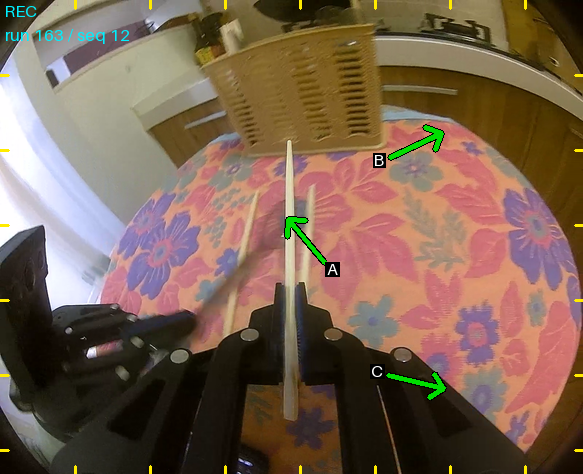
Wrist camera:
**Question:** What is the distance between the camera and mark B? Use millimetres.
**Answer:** 216 millimetres

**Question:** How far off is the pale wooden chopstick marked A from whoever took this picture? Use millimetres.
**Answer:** 158 millimetres

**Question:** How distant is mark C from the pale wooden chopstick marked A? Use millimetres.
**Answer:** 137 millimetres

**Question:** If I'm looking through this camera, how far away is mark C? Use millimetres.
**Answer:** 45 millimetres

